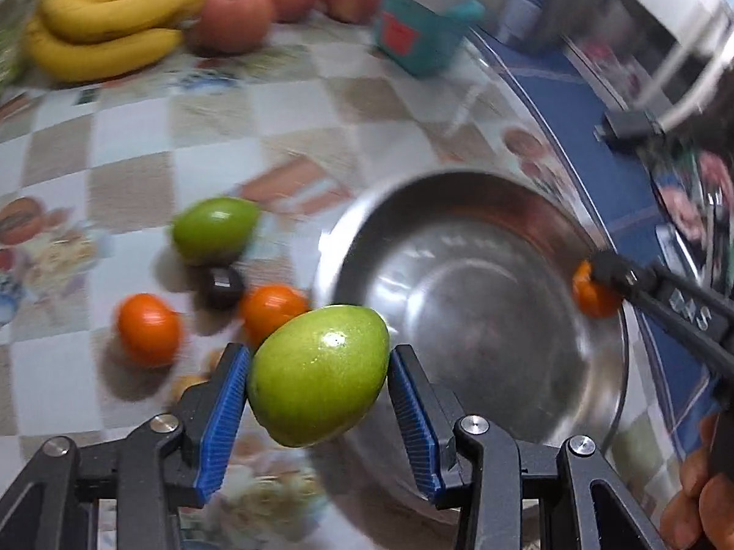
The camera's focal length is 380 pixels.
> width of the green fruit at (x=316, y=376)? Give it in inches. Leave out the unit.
1.7
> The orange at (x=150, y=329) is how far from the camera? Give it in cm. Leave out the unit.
17.1
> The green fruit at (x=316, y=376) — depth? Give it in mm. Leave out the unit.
95
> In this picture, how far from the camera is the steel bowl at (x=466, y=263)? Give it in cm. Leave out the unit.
25.0
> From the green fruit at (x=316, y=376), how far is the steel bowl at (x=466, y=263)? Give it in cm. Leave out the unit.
19.0
